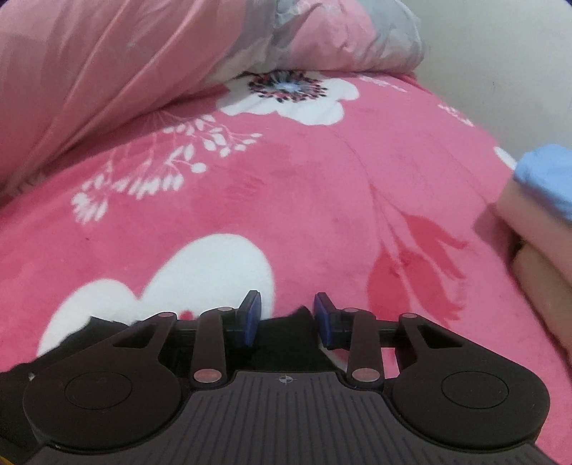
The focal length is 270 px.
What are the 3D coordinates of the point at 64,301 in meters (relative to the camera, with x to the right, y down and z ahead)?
(-0.178, 0.053, 0.154)

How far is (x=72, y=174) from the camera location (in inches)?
8.79

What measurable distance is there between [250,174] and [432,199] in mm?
189

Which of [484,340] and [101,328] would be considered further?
[484,340]

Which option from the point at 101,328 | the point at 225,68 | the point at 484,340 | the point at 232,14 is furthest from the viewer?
the point at 225,68

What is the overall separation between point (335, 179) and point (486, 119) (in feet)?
3.558

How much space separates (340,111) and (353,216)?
192 mm

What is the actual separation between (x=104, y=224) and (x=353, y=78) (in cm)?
46.4

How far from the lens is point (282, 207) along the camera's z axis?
225 millimetres

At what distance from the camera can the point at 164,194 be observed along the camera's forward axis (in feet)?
0.734

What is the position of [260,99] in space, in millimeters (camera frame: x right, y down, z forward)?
(-38, -191, 341)

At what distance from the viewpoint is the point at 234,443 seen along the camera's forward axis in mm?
42

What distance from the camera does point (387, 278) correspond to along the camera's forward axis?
7.65 inches

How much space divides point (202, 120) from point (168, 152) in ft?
0.232

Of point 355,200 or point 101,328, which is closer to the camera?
point 101,328

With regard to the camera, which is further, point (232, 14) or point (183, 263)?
point (232, 14)

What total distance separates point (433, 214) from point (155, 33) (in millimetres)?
329

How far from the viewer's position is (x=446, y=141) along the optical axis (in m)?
0.331

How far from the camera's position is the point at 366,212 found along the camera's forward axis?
0.758ft

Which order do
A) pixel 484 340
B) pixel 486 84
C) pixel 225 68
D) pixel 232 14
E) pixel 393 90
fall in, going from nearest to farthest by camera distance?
pixel 484 340
pixel 232 14
pixel 225 68
pixel 393 90
pixel 486 84

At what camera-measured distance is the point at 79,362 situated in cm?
5.3

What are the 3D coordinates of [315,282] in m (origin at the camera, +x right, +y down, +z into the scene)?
(0.020, 0.034, 0.189)

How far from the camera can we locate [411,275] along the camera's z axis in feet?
0.647
